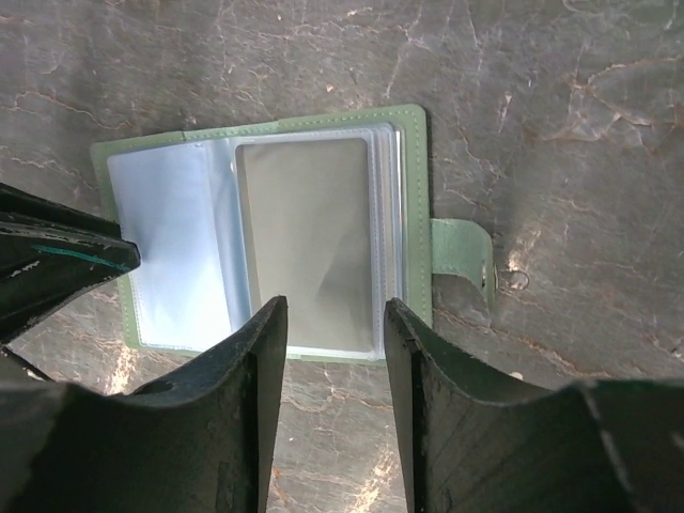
Comparing how far the spot at column 406, row 89 and the spot at column 162, row 390 are from the camera, the farther is the spot at column 406, row 89.
The spot at column 448, row 288 has a depth from the camera of 16.6 cm.
Measured from the camera, the spot at column 565, row 330 is 15.6 cm away.
The segment joining the spot at column 565, row 330 and the spot at column 162, row 390 has a length of 14.3 cm.
The spot at column 395, row 324 and the spot at column 117, row 333 differ in depth, and the closer of them is the spot at column 395, row 324.
